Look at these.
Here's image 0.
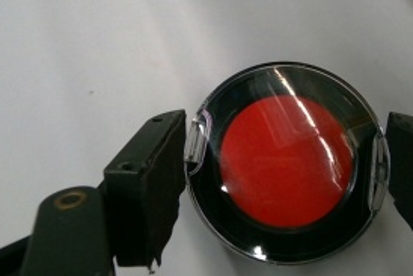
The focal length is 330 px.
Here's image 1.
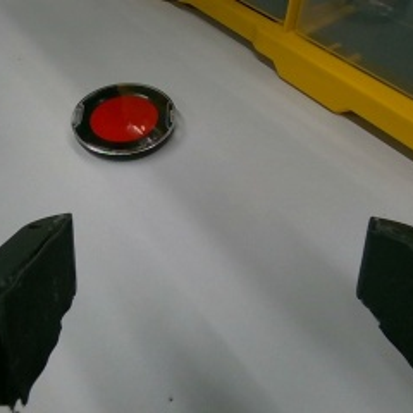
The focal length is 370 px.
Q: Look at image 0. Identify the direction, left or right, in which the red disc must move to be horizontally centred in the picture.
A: left
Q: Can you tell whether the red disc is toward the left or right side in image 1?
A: left
